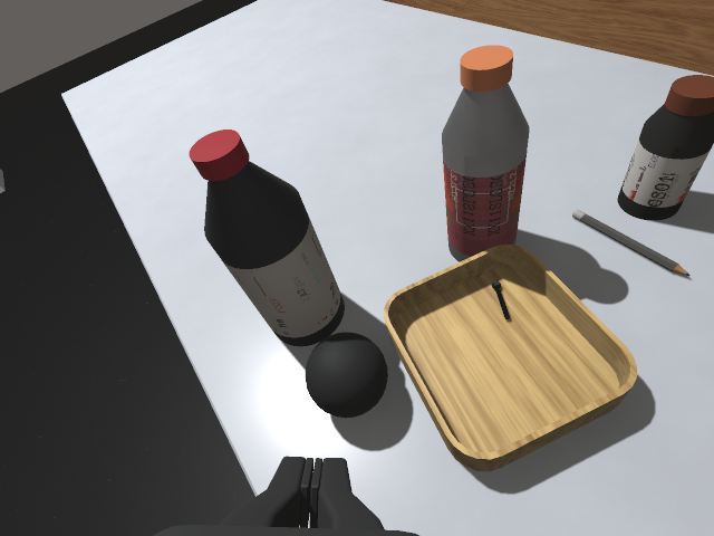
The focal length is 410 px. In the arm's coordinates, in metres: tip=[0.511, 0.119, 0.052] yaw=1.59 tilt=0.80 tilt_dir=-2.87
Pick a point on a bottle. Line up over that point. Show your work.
Bottle: pixel (267, 241)
Going straight down, the gripper lands at: (381, 532)
Error right in the image ≈ -0.046 m
Error up in the image ≈ 0.133 m
Image right, in the arm's axes = (cos(yaw), sin(yaw)) = (cos(1.59), sin(1.59)) = (-0.019, 1.000)
Image up, in the arm's axes = (-sin(yaw), cos(yaw)) = (-1.000, -0.019)
Move = error right * image right + error up * image up = -0.046 * (-0.019, 1.000) + 0.133 * (-1.000, -0.019) = (-0.132, -0.049) m
New position = tip + move = (0.511, 0.119) + (-0.132, -0.049) = (0.379, 0.070) m
Distance to move = sqrt((-0.132)^2 + (-0.049)^2) = 0.141 m
Lined up to begin with (within 0.02 m)? 0.141 >= 0.02, so no
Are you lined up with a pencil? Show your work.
Pencil: pixel (629, 242)
Going straight down, the gripper lands at: (381, 532)
Error right in the image ≈ 0.204 m
Error up in the image ≈ 0.192 m
Image right, in the arm's axes = (cos(yaw), sin(yaw)) = (cos(1.59), sin(1.59)) = (-0.019, 1.000)
Image up, in the arm's axes = (-sin(yaw), cos(yaw)) = (-1.000, -0.019)
Move = error right * image right + error up * image up = 0.204 * (-0.019, 1.000) + 0.192 * (-1.000, -0.019) = (-0.196, 0.200) m
New position = tip + move = (0.511, 0.119) + (-0.196, 0.200) = (0.315, 0.319) m
Distance to move = sqrt((-0.196)^2 + 0.200^2) = 0.280 m
Lined up (within 0.02 m)? 0.280 >= 0.02, so no
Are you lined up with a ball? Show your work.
Ball: pixel (346, 374)
Going straight down, the gripper lands at: (381, 532)
Error right in the image ≈ -0.012 m
Error up in the image ≈ 0.076 m
Image right, in the arm's axes = (cos(yaw), sin(yaw)) = (cos(1.59), sin(1.59)) = (-0.019, 1.000)
Image up, in the arm's axes = (-sin(yaw), cos(yaw)) = (-1.000, -0.019)
Move = error right * image right + error up * image up = -0.012 * (-0.019, 1.000) + 0.076 * (-1.000, -0.019) = (-0.076, -0.013) m
New position = tip + move = (0.511, 0.119) + (-0.076, -0.013) = (0.435, 0.106) m
Distance to move = sqrt((-0.076)^2 + (-0.013)^2) = 0.077 m
Lined up (within 0.02 m)? 0.077 >= 0.02, so no
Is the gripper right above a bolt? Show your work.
Bolt: pixel (501, 298)
Going straight down, the gripper lands at: (381, 532)
Error right in the image ≈ 0.098 m
Error up in the image ≈ 0.151 m
Image right, in the arm's axes = (cos(yaw), sin(yaw)) = (cos(1.59), sin(1.59)) = (-0.019, 1.000)
Image up, in the arm's axes = (-sin(yaw), cos(yaw)) = (-1.000, -0.019)
Move = error right * image right + error up * image up = 0.098 * (-0.019, 1.000) + 0.151 * (-1.000, -0.019) = (-0.153, 0.095) m
New position = tip + move = (0.511, 0.119) + (-0.153, 0.095) = (0.358, 0.214) m
Distance to move = sqrt((-0.153)^2 + 0.095^2) = 0.180 m
Lined up (within 0.02 m)? 0.180 >= 0.02, so no
